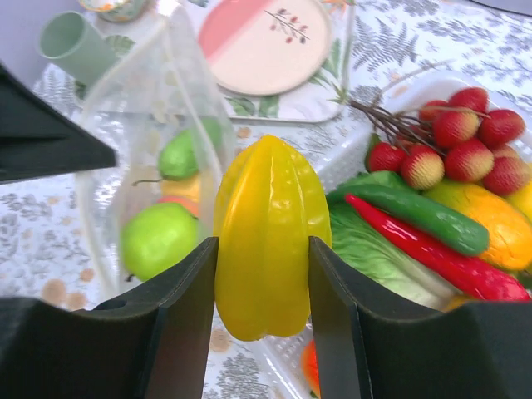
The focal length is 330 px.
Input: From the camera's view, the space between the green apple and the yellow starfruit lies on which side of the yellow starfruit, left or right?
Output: left
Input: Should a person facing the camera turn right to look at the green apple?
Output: yes
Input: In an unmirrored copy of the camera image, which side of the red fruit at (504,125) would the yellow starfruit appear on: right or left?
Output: left
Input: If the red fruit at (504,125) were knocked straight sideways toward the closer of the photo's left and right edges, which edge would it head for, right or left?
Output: right
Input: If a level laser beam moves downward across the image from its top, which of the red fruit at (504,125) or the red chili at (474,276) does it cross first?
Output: the red fruit
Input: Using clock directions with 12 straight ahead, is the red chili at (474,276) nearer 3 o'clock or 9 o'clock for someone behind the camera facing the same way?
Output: 3 o'clock
